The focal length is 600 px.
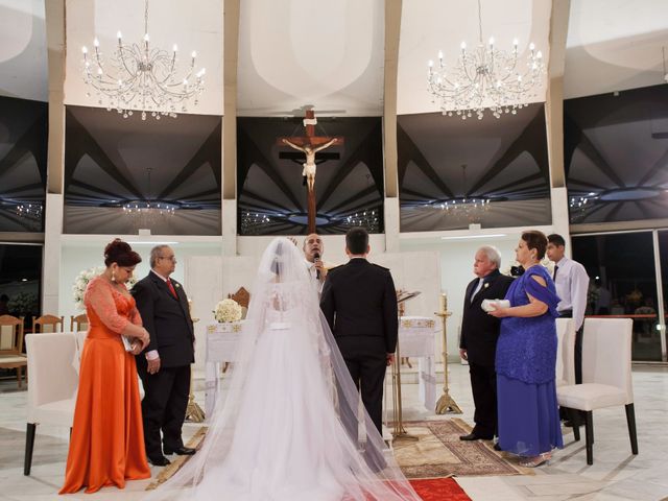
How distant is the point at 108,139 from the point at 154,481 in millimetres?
8209

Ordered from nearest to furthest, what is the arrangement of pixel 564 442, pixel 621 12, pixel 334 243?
1. pixel 564 442
2. pixel 621 12
3. pixel 334 243

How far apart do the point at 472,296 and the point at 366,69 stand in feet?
23.2

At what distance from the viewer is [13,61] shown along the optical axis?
979cm

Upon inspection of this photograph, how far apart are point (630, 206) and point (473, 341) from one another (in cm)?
699

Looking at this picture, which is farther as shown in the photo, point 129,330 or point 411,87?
point 411,87

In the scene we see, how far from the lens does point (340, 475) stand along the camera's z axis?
134 inches

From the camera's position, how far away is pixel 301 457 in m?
3.38

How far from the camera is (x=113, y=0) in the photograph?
9.75 meters

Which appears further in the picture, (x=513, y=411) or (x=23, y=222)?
(x=23, y=222)

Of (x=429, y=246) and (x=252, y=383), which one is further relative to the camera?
(x=429, y=246)

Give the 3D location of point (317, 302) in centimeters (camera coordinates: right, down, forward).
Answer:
(-11, 34, 388)

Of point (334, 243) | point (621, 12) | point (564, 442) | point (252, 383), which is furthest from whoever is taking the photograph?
point (334, 243)

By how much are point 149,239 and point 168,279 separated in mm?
6180

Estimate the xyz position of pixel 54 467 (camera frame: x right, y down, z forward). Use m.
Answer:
(-2.10, 1.63, 4.48)

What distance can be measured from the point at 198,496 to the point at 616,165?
957cm

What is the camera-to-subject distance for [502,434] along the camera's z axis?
4301mm

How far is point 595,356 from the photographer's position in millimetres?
4828

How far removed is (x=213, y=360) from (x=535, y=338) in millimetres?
3371

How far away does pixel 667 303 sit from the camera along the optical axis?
10.3 metres

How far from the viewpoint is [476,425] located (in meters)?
5.02

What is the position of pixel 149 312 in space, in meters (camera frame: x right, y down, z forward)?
(-1.37, 0.46, 4.43)

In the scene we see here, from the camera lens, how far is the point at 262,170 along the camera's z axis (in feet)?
37.1
